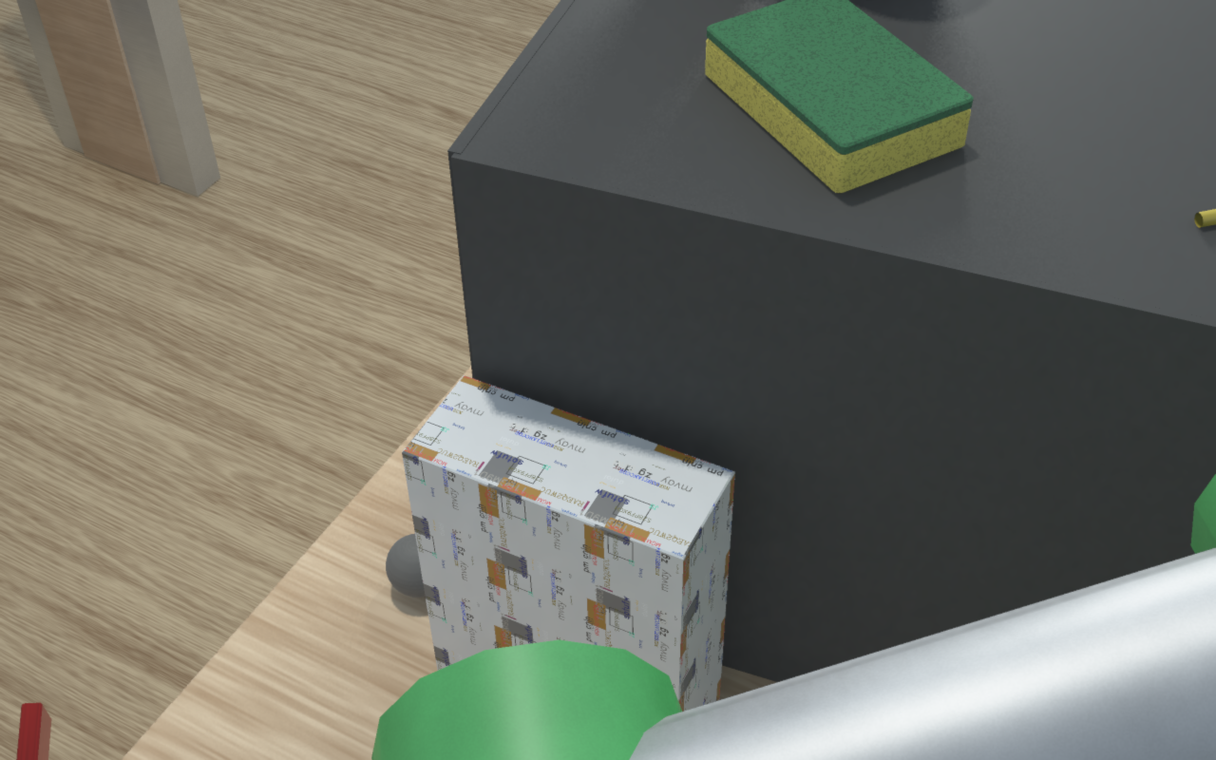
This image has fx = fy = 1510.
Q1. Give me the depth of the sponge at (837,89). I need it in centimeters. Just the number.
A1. 69.1

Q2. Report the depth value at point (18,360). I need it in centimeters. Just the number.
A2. 231.5

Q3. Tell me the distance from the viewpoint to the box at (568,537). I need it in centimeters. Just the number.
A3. 74.1

